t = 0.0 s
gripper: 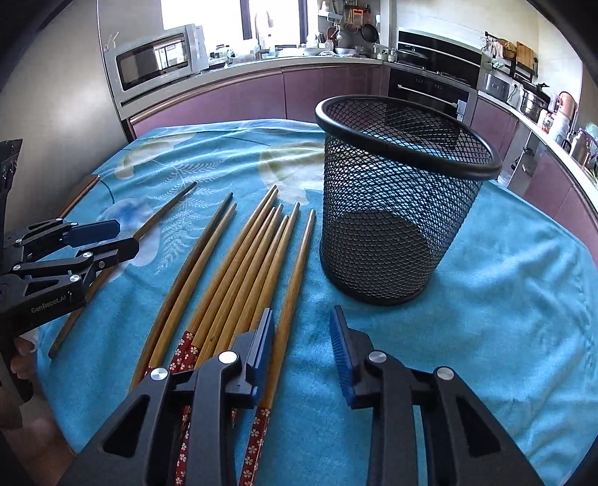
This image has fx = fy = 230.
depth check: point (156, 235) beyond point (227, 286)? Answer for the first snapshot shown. yes
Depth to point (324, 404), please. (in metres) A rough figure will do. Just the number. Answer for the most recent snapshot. 0.10
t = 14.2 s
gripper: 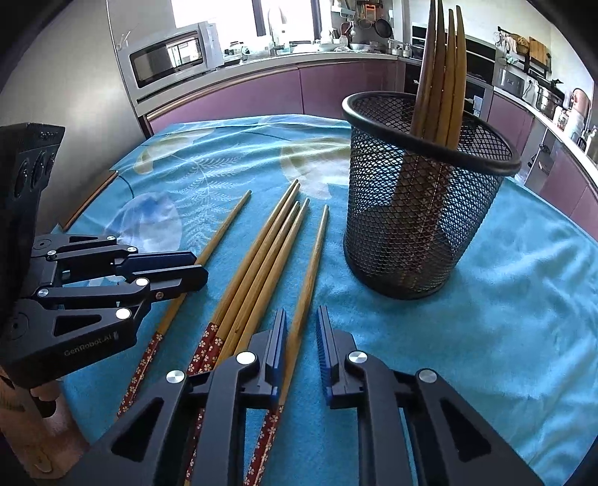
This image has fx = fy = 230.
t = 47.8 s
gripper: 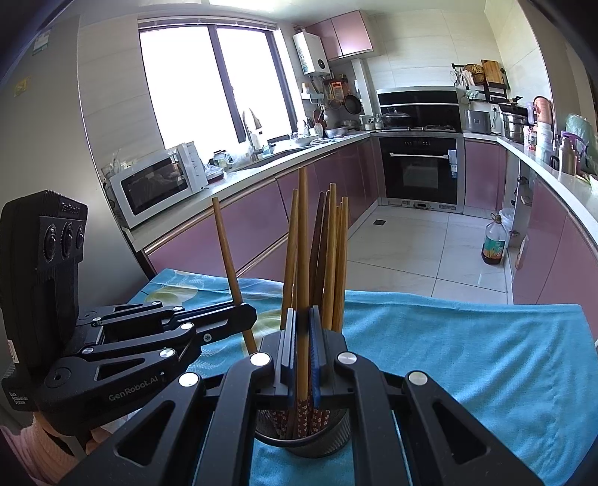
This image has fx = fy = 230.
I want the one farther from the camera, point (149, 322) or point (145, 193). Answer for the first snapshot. point (145, 193)
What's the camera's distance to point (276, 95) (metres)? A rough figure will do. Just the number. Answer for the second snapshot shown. 0.81
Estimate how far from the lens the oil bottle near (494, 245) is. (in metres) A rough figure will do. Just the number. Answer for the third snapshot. 1.11
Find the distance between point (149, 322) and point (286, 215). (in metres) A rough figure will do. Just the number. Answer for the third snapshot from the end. 0.13
